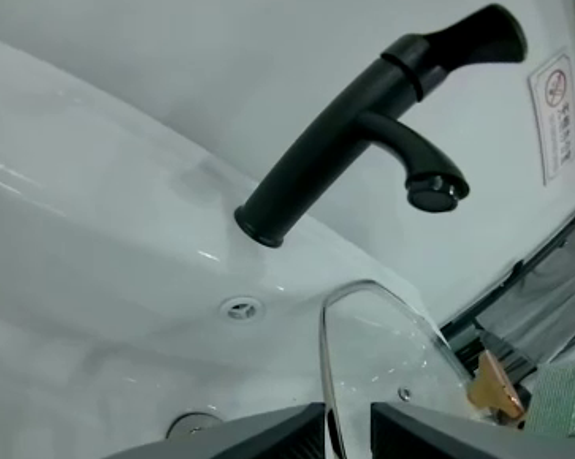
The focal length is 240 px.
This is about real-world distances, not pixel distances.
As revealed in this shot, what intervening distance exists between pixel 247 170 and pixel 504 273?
24.44 inches

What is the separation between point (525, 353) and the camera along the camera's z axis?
478 mm

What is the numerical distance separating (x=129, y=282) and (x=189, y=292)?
0.127 ft

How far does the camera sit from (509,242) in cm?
39.0

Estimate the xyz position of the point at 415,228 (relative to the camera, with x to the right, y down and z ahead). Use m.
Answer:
(0.199, -0.008, 0.344)

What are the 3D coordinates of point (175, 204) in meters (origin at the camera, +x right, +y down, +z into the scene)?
(-0.075, -0.018, 0.163)

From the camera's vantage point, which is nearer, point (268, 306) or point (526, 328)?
point (268, 306)

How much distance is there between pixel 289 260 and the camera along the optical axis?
0.199 meters

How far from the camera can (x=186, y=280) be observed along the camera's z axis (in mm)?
154

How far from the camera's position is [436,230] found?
0.351 meters

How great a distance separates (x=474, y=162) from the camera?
0.296 m

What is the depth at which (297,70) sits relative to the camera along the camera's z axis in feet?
0.738

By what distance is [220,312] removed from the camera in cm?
17.1

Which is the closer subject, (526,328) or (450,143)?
(450,143)

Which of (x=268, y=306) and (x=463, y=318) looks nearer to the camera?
(x=268, y=306)

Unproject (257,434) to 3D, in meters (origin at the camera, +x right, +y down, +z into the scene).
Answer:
(-0.015, 0.070, 0.066)

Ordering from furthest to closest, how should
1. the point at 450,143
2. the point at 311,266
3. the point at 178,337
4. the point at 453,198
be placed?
the point at 450,143 → the point at 311,266 → the point at 178,337 → the point at 453,198

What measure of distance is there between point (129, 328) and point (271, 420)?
5.42 inches

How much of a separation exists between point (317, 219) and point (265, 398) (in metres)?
0.221

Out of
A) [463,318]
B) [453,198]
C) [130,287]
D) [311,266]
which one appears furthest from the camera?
[463,318]

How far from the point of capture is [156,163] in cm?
17.6

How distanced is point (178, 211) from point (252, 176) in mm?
125

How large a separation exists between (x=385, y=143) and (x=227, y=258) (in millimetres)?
120
